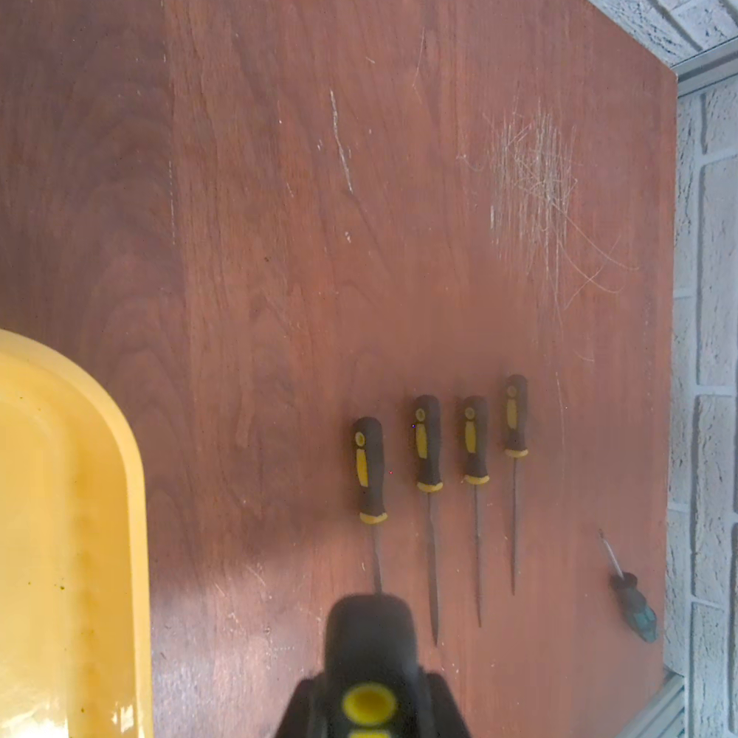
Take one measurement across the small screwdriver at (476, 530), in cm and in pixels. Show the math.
Real size ~ 17.4 cm
Opposite edges: (474, 395), (479, 626)
Size in the image = sqrt((479 - 474)**2 + (626 - 395)**2) = 231 px
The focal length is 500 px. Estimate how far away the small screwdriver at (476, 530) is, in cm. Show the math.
Distance = focal length * real size / size in the image = 500 * 17.4 / 231 = 37.7 cm
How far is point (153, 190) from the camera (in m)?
0.232
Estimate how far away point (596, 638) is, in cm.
52.4
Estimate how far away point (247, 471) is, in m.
0.268
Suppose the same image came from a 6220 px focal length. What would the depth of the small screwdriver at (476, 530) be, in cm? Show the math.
Distance = focal length * real size / size in the image = 6220 * 17.4 / 231 = 468.5 cm
